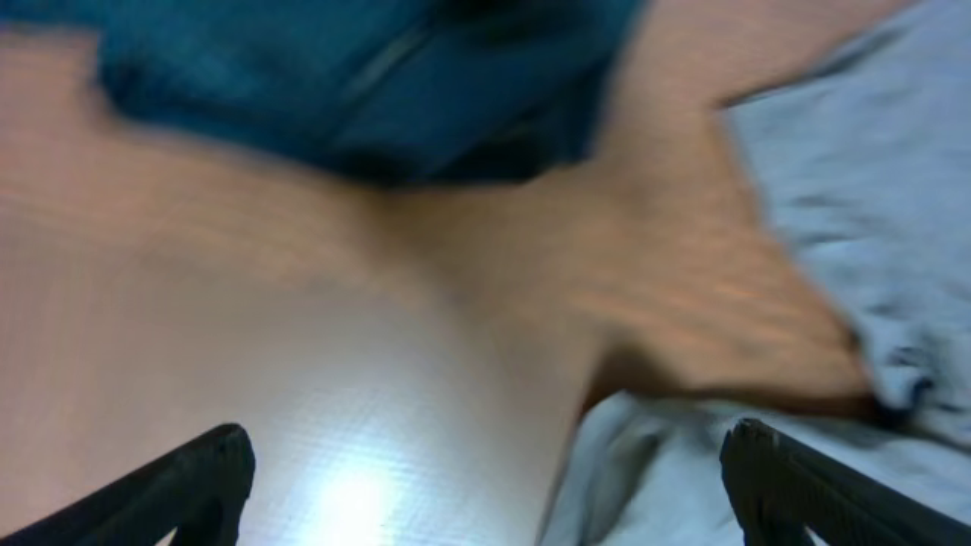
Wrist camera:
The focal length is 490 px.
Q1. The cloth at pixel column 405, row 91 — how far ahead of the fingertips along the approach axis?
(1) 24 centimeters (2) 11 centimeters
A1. 2

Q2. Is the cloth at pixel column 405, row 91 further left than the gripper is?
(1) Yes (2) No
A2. 1

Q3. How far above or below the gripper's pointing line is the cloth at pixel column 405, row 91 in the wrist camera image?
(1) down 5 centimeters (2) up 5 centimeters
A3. 2

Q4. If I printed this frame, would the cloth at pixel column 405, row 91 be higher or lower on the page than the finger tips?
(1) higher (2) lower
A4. 1

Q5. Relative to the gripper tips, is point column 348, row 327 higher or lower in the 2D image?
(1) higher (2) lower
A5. 1

